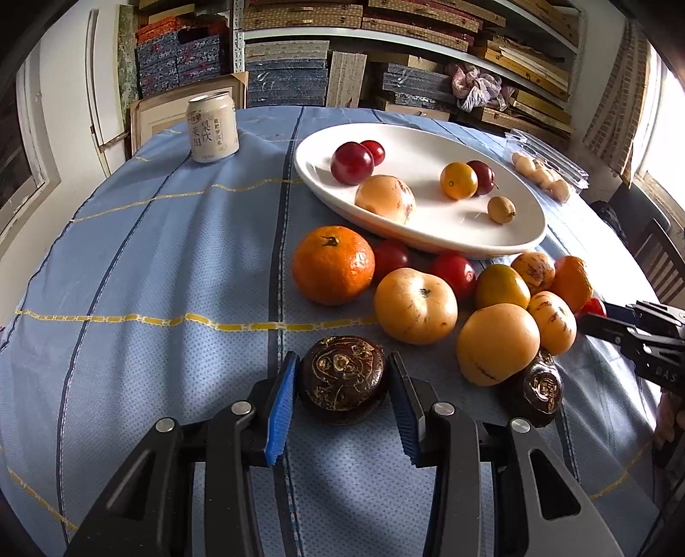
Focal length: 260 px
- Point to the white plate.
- 428,205
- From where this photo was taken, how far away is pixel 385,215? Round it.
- 7in
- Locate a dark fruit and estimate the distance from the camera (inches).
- 341,377, 4in
